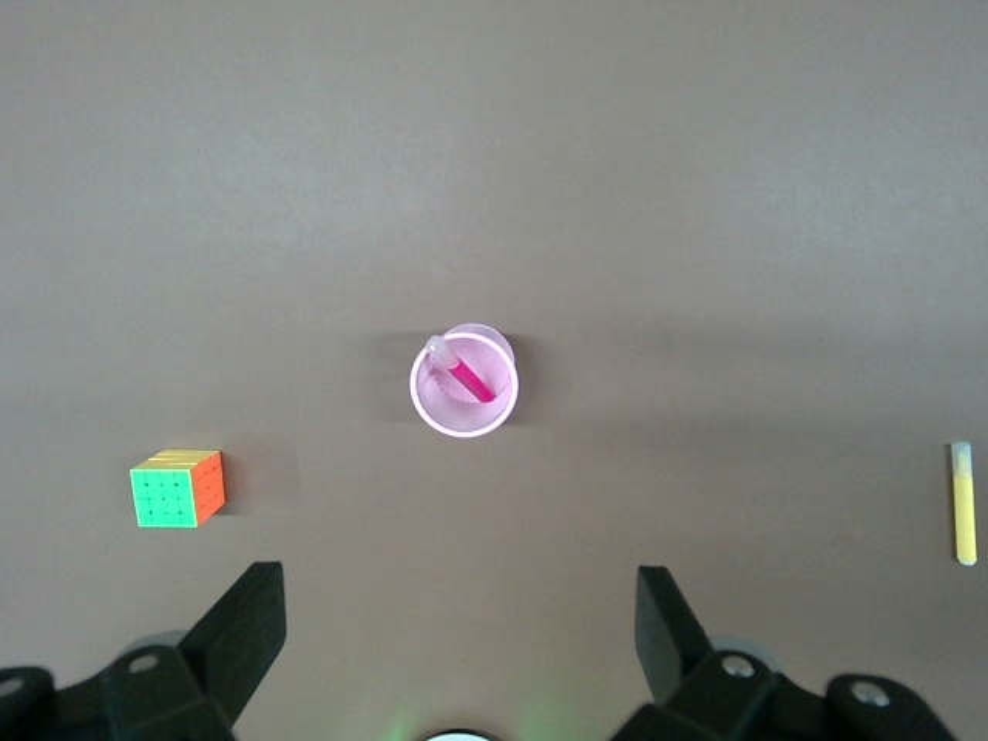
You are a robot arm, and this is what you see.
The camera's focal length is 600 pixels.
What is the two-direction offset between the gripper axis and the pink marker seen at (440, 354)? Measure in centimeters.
It's 3.7 centimeters to the left and 5.2 centimeters up in the gripper's frame.

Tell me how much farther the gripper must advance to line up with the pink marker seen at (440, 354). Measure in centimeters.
32.7 centimeters ahead.

